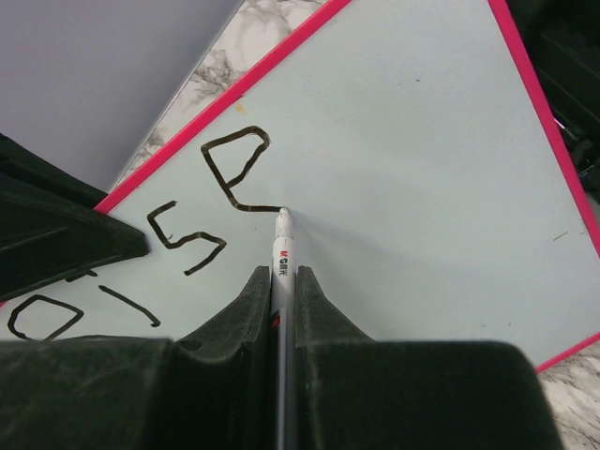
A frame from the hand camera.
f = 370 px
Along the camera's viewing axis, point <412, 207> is 19.1 cm out.
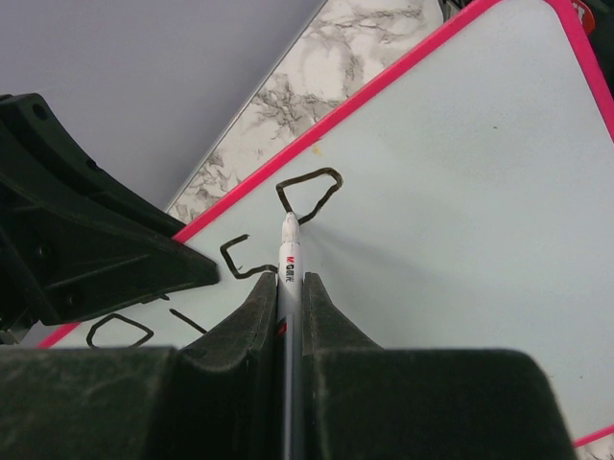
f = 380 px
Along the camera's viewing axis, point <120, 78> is 49.5 cm out.
